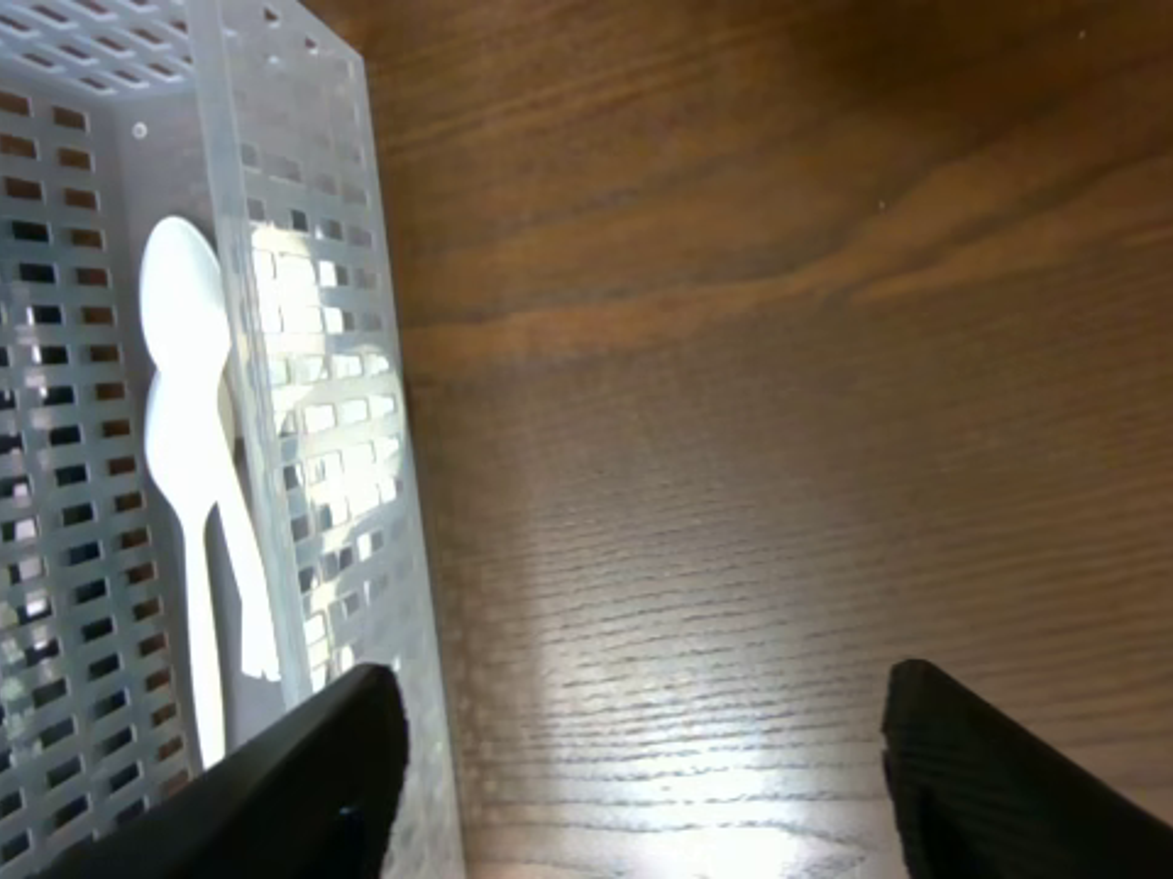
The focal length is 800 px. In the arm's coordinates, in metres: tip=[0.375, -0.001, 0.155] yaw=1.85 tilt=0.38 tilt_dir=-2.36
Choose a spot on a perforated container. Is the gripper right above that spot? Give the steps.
Perforated container: pixel (76, 118)
Where the gripper would land: (730, 495)
Error right in the image ≈ -0.237 m
Error up in the image ≈ 0.129 m
Image right, in the arm's axes = (cos(yaw), sin(yaw)) = (cos(1.85), sin(1.85)) = (-0.276, 0.961)
Image up, in the arm's axes = (-sin(yaw), cos(yaw)) = (-0.961, -0.276)
Move = error right × image right + error up × image up = -0.237 × (-0.276, 0.961) + 0.129 × (-0.961, -0.276) = (-0.059, -0.263) m
Target = tip + move = (0.375, -0.001) + (-0.059, -0.263) = (0.316, -0.264) m
Length of the move = √((-0.059)² + (-0.263)²) = 0.270 m
Lined up (within 0.02 m)? 0.270 ≥ 0.02, so no
